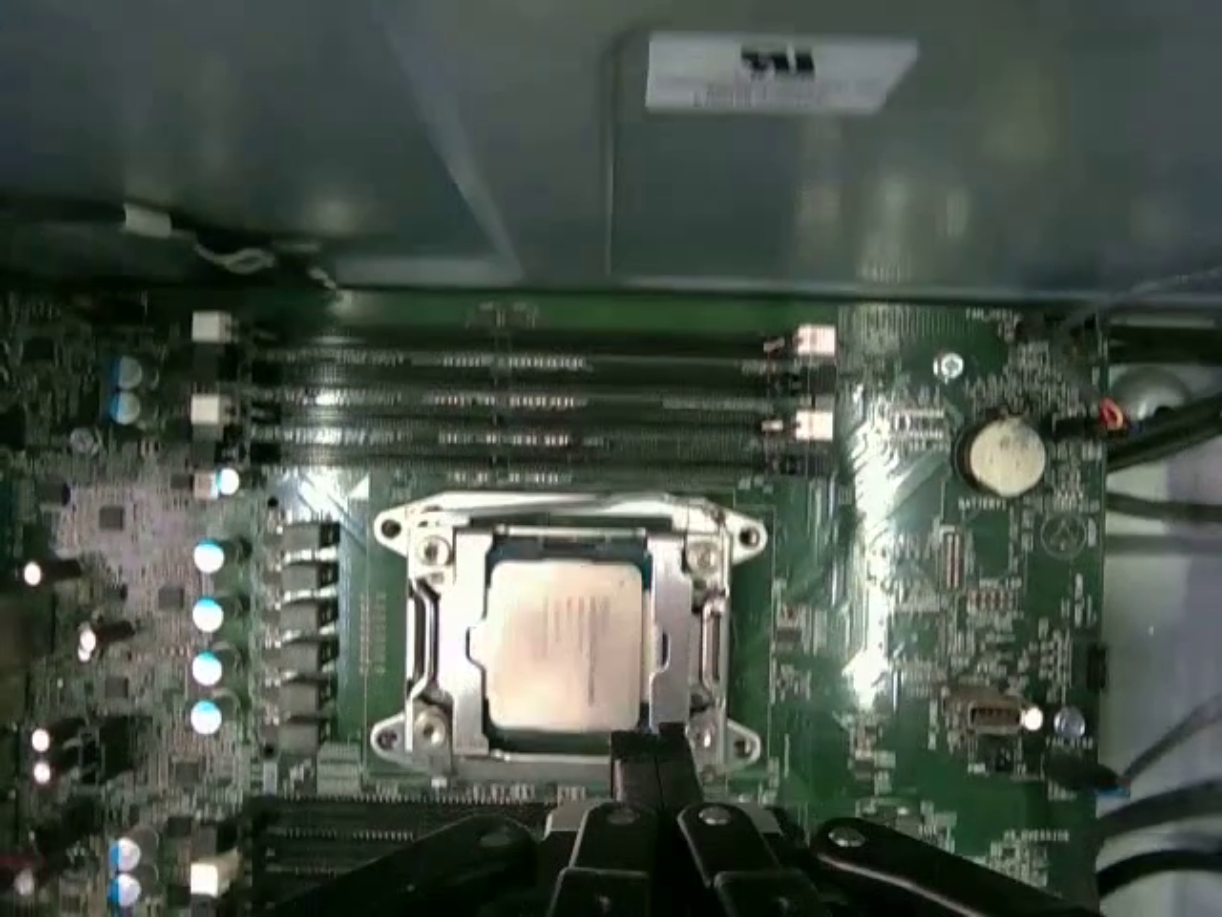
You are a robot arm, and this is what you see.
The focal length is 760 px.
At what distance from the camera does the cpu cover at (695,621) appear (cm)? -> The estimated depth of the cpu cover at (695,621) from the camera is 19.4 cm.
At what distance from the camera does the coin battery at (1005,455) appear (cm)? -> The estimated depth of the coin battery at (1005,455) from the camera is 19.5 cm.
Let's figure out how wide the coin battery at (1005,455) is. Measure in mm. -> The true width of the coin battery at (1005,455) is 23 mm.
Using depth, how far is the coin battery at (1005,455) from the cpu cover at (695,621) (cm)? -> The distance separating the coin battery at (1005,455) and the cpu cover at (695,621) is roughly 9.1 cm.
